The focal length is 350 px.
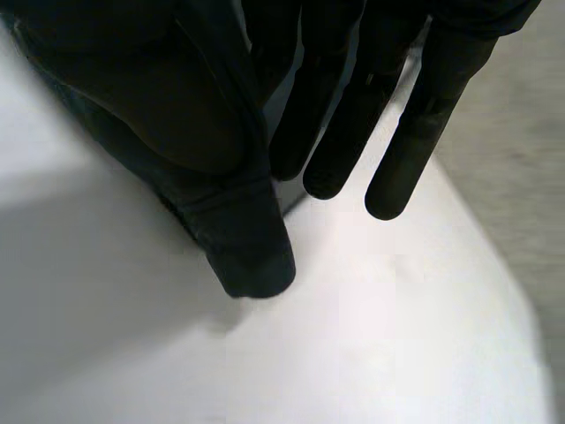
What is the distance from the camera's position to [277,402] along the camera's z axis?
0.152m

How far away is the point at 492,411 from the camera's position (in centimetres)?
28.5

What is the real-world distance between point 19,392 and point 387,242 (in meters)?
0.268

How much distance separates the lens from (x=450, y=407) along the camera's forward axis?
24.3cm

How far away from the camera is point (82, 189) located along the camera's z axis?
0.138 metres

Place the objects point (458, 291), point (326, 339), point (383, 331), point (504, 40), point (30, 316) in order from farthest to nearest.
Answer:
point (504, 40), point (458, 291), point (383, 331), point (326, 339), point (30, 316)

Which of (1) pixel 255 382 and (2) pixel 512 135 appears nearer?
(1) pixel 255 382

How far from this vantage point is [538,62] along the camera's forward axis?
51.2cm

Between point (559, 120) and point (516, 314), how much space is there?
0.965 feet

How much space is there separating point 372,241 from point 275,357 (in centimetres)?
15.2

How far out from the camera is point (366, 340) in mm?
216

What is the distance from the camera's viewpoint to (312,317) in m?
0.193

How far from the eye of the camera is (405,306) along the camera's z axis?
0.887 ft

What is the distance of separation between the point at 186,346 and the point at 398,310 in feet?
0.585

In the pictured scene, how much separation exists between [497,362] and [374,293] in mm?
201

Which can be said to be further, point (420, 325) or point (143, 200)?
point (420, 325)

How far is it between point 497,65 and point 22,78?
0.622m

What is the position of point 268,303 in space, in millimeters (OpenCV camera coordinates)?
(-5, 48, 176)

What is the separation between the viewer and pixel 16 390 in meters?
0.096

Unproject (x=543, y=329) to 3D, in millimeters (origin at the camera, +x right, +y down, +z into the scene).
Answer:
(452, 207, 590)

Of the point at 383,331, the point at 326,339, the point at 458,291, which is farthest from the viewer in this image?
the point at 458,291

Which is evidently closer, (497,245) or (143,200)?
(143,200)

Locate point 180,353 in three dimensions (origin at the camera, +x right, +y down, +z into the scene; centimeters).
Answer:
(-3.8, 5.6, 13.3)
